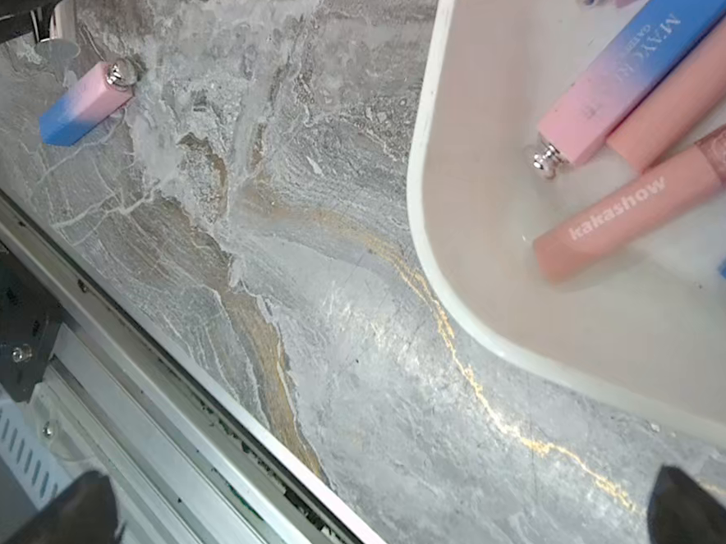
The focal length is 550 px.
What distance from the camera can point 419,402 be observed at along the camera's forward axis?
0.828ft

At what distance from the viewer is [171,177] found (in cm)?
33.0

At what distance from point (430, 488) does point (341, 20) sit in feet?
0.680

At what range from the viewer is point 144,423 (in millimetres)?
348

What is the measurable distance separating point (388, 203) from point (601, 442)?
0.411 feet

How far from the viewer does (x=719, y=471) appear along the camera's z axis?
0.635 feet

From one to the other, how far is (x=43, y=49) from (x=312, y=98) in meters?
0.250

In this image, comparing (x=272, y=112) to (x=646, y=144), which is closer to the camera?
(x=646, y=144)

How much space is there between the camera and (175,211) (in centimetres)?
32.9

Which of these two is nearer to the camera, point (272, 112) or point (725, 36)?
point (725, 36)

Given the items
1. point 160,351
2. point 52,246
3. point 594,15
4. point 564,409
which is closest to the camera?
point 594,15

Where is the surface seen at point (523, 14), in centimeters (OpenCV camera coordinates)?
(6.3, -9.5, 20.3)

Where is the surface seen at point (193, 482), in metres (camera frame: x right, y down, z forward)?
(-0.093, 0.105, 0.329)

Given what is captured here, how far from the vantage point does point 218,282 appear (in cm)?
31.3

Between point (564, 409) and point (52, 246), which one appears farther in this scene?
point (52, 246)

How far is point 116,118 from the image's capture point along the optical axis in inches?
13.97

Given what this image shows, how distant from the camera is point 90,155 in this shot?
37.0 cm

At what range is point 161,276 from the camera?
337mm

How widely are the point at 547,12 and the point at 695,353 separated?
0.129m

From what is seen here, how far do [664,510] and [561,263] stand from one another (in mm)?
116

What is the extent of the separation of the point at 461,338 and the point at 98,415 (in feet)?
0.819

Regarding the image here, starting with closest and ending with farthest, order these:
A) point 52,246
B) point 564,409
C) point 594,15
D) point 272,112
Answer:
point 594,15 → point 564,409 → point 272,112 → point 52,246

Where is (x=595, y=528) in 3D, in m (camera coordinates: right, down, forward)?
(0.088, 0.087, 0.216)
